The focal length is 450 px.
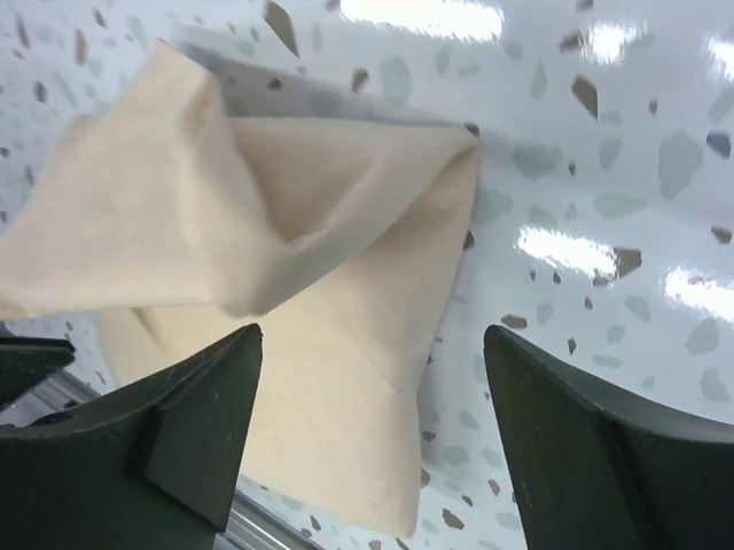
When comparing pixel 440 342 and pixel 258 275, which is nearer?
pixel 258 275

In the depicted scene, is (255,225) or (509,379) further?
(255,225)

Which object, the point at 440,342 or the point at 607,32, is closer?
the point at 607,32

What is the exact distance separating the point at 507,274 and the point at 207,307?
0.607 feet

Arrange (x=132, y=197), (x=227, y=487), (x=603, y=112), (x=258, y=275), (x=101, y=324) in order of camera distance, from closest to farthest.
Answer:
(x=227, y=487), (x=258, y=275), (x=603, y=112), (x=132, y=197), (x=101, y=324)

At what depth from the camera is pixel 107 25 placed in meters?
0.313

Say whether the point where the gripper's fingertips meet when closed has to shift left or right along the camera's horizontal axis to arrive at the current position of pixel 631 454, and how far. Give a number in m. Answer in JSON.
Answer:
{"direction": "right", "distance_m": 0.038}

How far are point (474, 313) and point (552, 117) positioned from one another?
11.1 cm

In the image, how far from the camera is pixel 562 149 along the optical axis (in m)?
0.206

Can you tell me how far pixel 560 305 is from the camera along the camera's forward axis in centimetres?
23.4

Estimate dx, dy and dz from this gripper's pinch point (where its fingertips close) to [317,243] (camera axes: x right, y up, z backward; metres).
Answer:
(-0.021, 0.033, -0.025)

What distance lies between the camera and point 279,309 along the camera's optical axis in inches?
10.02

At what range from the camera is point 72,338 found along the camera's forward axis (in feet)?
1.765

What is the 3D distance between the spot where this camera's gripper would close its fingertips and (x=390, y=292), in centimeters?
7.9

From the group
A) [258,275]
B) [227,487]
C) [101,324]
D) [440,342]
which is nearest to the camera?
[227,487]

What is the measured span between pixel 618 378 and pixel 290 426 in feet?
0.622

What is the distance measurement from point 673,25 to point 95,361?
0.607 meters

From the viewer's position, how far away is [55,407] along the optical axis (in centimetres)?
64.3

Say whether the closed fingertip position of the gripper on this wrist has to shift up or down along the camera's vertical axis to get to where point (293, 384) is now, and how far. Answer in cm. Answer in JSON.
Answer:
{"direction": "down", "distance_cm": 4.3}

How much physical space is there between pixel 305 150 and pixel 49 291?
166mm

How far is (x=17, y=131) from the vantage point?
42.2cm

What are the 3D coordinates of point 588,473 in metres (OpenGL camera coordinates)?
(0.037, -0.033, -0.077)

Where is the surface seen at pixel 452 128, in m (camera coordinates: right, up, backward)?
(0.038, 0.077, -0.225)

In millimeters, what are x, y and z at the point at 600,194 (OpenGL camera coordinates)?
(103, 40, -206)

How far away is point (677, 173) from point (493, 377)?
12.8 centimetres

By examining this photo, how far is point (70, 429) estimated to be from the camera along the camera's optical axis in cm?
6.5

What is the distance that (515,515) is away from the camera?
30.5 cm
